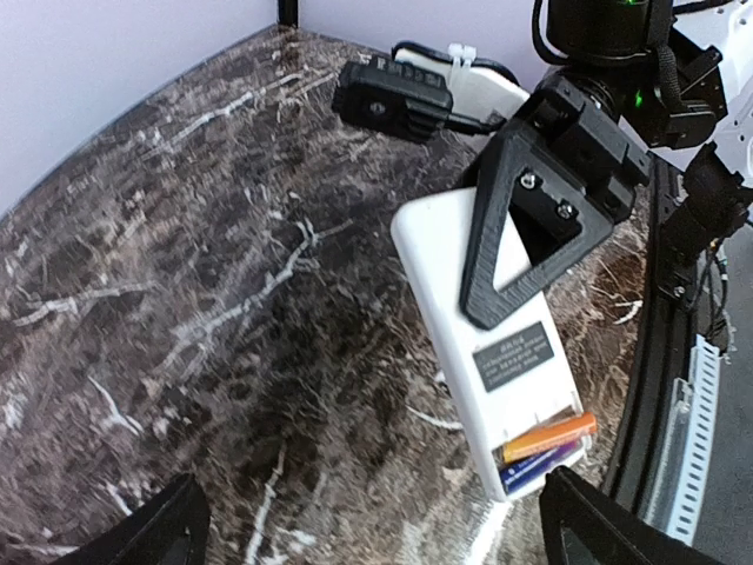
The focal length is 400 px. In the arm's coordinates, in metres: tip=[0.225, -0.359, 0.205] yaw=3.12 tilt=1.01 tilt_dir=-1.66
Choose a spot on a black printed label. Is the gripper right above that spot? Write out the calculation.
Black printed label: at (521, 352)
Spot straight below the gripper: (346, 513)
Error right in the picture ≈ 0.063 m
Error up in the picture ≈ 0.056 m
Picture right, in the arm's axes = (cos(yaw), sin(yaw)) = (cos(3.12), sin(3.12)) = (-1.000, 0.022)
Picture up, in the arm's axes = (-sin(yaw), cos(yaw)) = (-0.022, -1.000)
Move = error right × picture right + error up × picture up = 0.063 × (-1.000, 0.022) + 0.056 × (-0.022, -1.000) = (-0.064, -0.055) m
Goal = tip + move = (0.225, -0.359) + (-0.064, -0.055) = (0.161, -0.414) m
Distance to move = √((-0.064)² + (-0.055)²) = 0.084 m
Lined up (within 0.02 m)? 0.084 ≥ 0.02, so no
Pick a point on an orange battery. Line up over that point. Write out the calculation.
Orange battery: at (542, 440)
Spot straight below the gripper: (346, 513)
Error right in the picture ≈ 0.072 m
Error up in the picture ≈ 0.021 m
Picture right, in the arm's axes = (cos(yaw), sin(yaw)) = (cos(3.12), sin(3.12)) = (-1.000, 0.022)
Picture up, in the arm's axes = (-sin(yaw), cos(yaw)) = (-0.022, -1.000)
Move = error right × picture right + error up × picture up = 0.072 × (-1.000, 0.022) + 0.021 × (-0.022, -1.000) = (-0.072, -0.019) m
Goal = tip + move = (0.225, -0.359) + (-0.072, -0.019) = (0.153, -0.378) m
Distance to move = √((-0.072)² + (-0.019)²) = 0.074 m
Lined up before the move (within 0.02 m)? 0.074 ≥ 0.02, so no
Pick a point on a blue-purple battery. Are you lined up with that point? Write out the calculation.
Blue-purple battery: at (519, 473)
Spot straight below the gripper: (346, 513)
Error right in the picture ≈ 0.064 m
Error up in the picture ≈ 0.009 m
Picture right, in the arm's axes = (cos(yaw), sin(yaw)) = (cos(3.12), sin(3.12)) = (-1.000, 0.022)
Picture up, in the arm's axes = (-sin(yaw), cos(yaw)) = (-0.022, -1.000)
Move = error right × picture right + error up × picture up = 0.064 × (-1.000, 0.022) + 0.009 × (-0.022, -1.000) = (-0.064, -0.008) m
Goal = tip + move = (0.225, -0.359) + (-0.064, -0.008) = (0.161, -0.367) m
Distance to move = √((-0.064)² + (-0.008)²) = 0.064 m
Lined up (within 0.02 m)? 0.064 ≥ 0.02, so no
